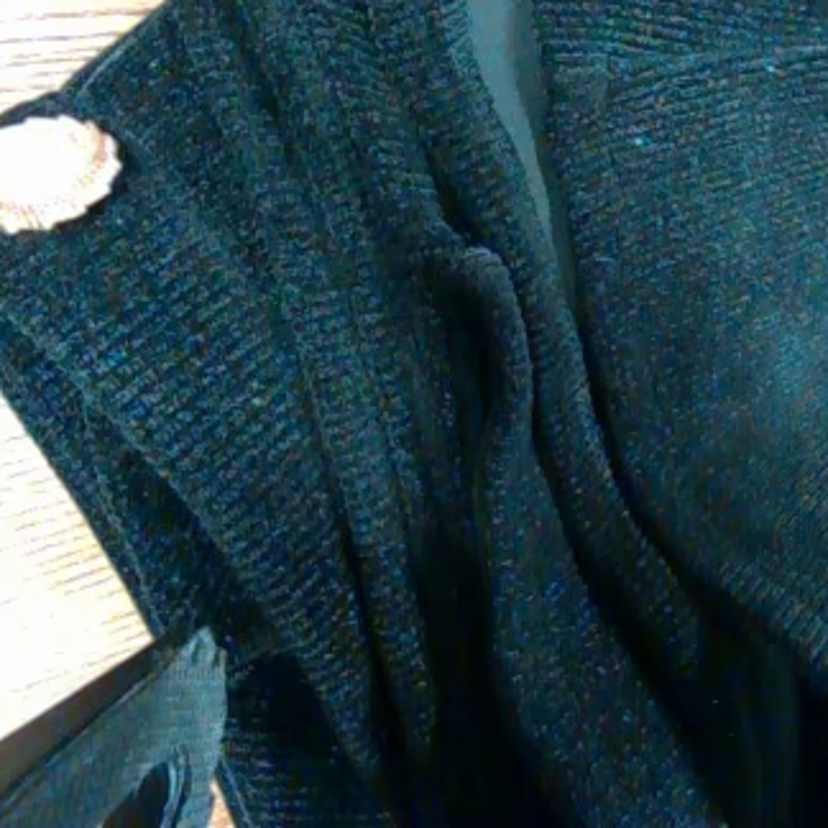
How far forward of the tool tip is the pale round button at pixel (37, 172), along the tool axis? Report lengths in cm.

7.5 cm from the fingertips.

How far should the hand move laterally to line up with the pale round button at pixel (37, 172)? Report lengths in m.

0.087 m left, roughly.

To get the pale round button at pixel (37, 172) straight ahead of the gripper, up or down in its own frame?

It's up.

